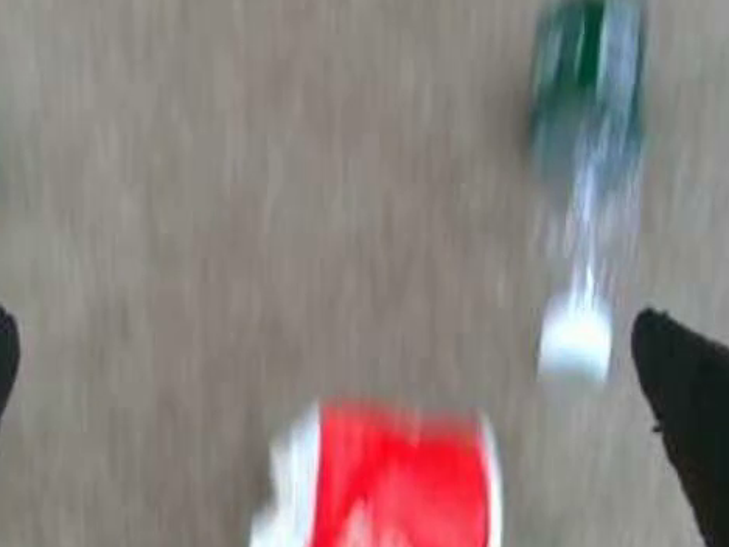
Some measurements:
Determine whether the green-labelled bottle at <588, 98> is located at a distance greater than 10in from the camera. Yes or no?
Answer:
yes
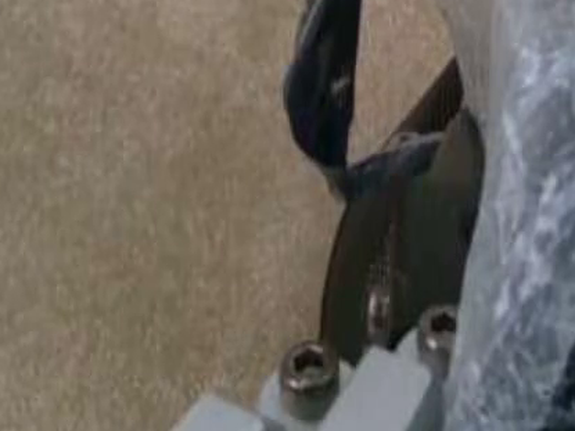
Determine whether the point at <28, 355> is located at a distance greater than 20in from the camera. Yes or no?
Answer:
no
